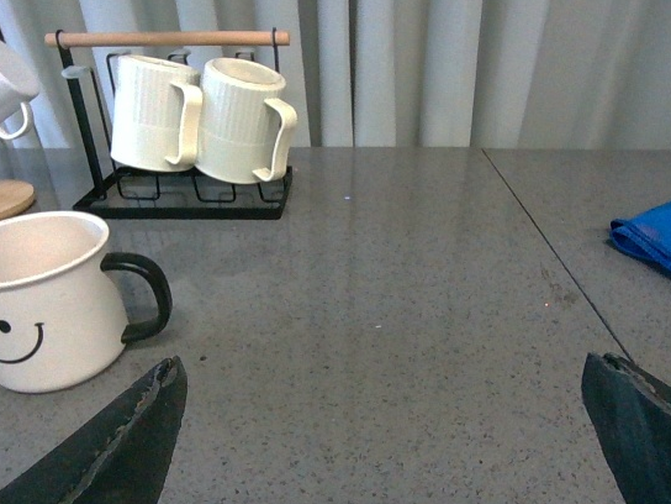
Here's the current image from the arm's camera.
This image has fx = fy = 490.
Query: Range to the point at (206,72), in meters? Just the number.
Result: 0.436
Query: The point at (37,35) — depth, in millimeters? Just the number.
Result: 673
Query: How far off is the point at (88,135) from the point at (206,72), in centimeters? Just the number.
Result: 18.7
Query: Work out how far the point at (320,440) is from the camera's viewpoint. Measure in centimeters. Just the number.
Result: 27.5
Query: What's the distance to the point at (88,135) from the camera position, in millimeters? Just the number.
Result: 533
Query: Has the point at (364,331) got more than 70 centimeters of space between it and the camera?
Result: no
